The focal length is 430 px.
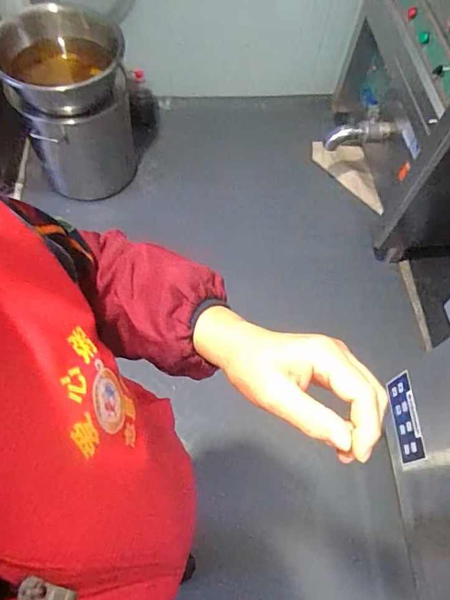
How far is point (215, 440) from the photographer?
1.32 meters

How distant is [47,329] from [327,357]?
170 mm

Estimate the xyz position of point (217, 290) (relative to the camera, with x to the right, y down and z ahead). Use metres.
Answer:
(-0.006, -0.008, 0.375)

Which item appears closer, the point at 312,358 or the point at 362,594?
the point at 312,358

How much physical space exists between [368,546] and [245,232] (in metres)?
1.22

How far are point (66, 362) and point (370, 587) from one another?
1.24 meters

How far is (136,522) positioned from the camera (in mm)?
250

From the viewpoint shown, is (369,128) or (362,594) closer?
(362,594)

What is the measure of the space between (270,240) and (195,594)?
4.221 ft

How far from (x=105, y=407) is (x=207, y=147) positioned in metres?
1.84

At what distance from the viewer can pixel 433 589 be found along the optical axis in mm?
1227

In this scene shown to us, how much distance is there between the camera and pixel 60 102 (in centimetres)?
137.1

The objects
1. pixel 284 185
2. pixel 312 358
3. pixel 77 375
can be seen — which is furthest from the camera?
pixel 284 185

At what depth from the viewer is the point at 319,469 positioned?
1.27 metres

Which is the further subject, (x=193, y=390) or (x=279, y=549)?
(x=193, y=390)

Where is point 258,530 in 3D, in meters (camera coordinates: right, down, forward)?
(0.095, 0.656, 1.215)

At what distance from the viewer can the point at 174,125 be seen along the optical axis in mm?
1998

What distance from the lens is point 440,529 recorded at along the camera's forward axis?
1281 mm

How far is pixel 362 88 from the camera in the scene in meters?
1.63

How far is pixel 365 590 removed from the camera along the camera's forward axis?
1122 mm

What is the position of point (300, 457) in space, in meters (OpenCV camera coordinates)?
(0.229, 0.476, 1.294)

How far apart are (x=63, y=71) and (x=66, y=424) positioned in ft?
5.44

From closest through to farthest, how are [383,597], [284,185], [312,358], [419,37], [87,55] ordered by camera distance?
[312,358] < [383,597] < [419,37] < [87,55] < [284,185]
